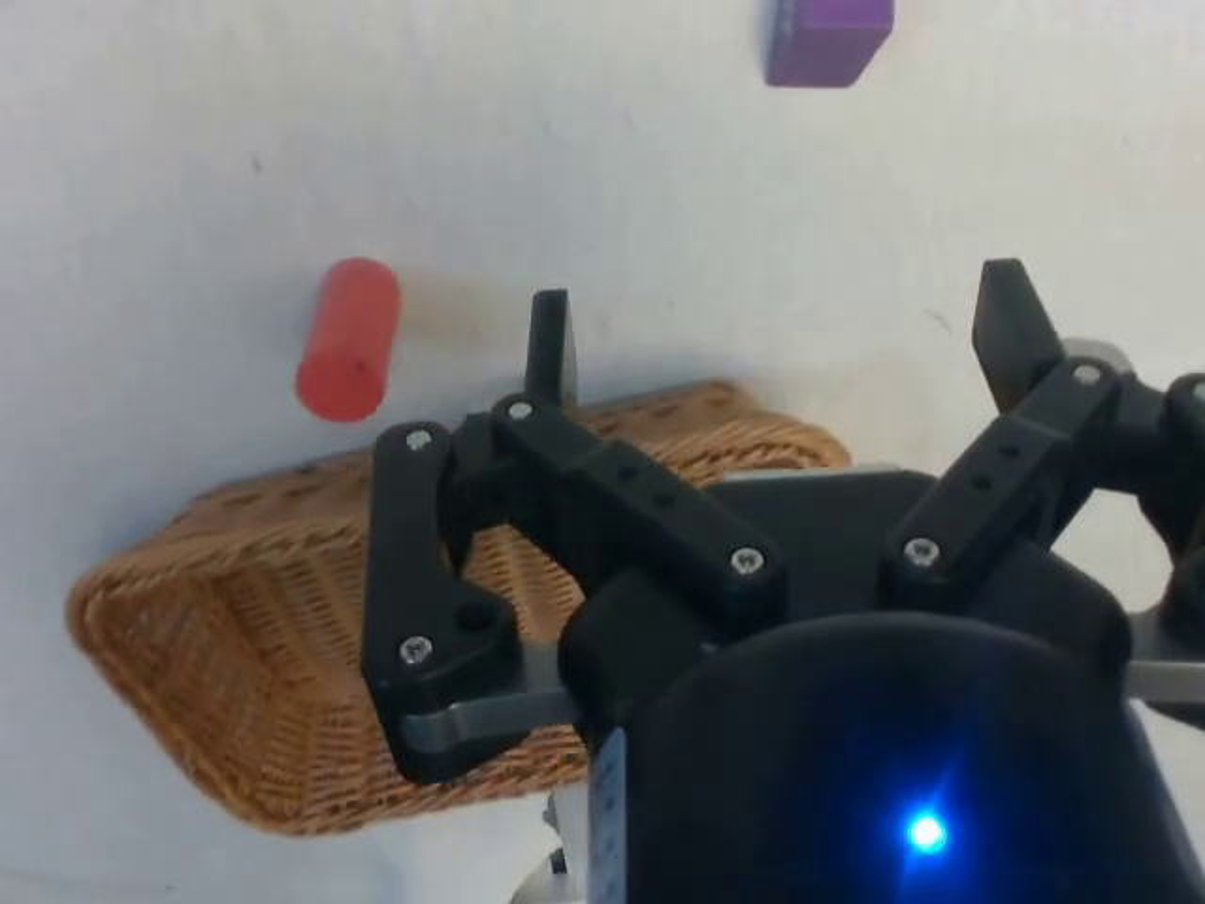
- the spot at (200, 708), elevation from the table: 5 centimeters
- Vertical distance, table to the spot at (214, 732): 5 centimeters
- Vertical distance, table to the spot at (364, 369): 6 centimeters
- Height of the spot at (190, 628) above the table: 3 centimeters
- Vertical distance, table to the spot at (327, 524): 7 centimeters
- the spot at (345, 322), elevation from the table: 4 centimeters
